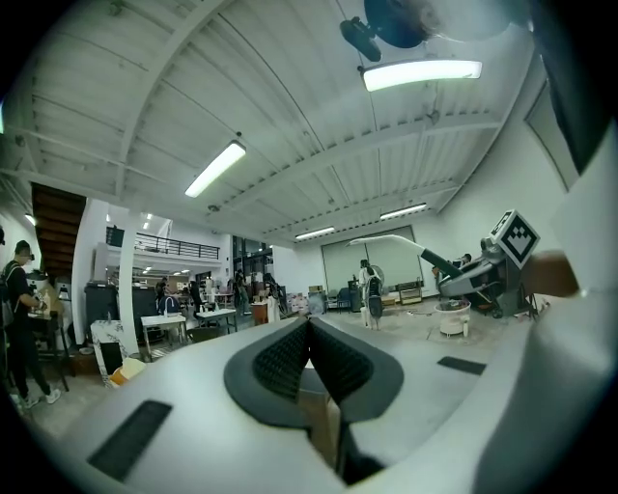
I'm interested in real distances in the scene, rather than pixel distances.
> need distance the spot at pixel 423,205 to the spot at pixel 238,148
As the crow flies, the spot at pixel 423,205 to the spot at pixel 238,148 is 3.87 m.
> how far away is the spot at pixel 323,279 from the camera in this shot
From the lens, the spot at pixel 323,279 is about 5.17 m away.
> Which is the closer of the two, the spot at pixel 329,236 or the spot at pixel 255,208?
Weighing the spot at pixel 329,236 against the spot at pixel 255,208 for camera distance, the nearer is the spot at pixel 255,208.
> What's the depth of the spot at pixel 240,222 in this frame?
The camera depth at the spot at pixel 240,222 is 3.70 m.
